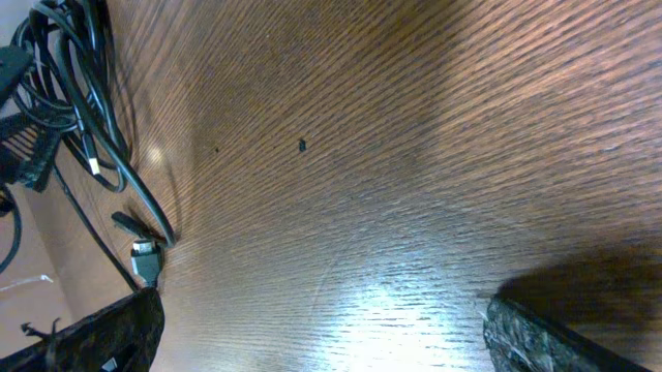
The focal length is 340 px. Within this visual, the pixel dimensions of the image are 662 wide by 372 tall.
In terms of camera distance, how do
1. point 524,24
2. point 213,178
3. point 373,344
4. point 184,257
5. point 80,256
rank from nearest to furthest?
point 524,24
point 373,344
point 213,178
point 184,257
point 80,256

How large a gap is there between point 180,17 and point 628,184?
188 mm

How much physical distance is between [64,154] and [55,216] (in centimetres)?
24.4

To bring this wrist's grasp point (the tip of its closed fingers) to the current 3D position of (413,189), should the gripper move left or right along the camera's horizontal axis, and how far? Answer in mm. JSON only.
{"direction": "right", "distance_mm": 27}

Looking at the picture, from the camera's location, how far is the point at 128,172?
21.3 centimetres

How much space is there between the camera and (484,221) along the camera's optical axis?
0.307 ft

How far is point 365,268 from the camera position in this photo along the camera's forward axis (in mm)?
127

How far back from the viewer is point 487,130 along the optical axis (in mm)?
87

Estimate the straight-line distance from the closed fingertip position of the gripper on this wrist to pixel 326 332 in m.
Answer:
0.07

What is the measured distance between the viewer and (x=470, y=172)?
3.65 inches

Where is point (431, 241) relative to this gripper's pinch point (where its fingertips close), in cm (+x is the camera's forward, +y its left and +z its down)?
(1.1, -3.3, -1.7)

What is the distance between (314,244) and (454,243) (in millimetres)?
61

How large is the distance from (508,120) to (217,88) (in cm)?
13.0

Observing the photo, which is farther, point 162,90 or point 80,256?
point 80,256

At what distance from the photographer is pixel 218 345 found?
0.24 metres

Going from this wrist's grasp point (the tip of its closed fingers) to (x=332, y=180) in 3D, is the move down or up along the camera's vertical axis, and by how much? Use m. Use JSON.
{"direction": "up", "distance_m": 0.037}

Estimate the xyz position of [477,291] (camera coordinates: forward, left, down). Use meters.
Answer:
(0.100, -0.045, 0.032)

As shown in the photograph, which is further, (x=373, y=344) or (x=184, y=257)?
(x=184, y=257)

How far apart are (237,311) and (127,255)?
19.7cm

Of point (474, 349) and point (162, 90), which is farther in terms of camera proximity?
point (162, 90)

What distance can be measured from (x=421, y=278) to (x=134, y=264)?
251mm

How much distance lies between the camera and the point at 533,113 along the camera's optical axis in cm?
7.9

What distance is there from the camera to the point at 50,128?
280mm

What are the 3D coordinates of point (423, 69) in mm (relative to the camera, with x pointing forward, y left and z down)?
(94, -27, -32)

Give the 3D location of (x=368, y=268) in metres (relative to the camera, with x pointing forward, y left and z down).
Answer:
(0.127, -0.015, 0.031)

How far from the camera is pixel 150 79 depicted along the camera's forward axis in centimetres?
20.7

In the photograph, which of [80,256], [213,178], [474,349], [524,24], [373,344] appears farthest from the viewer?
[80,256]
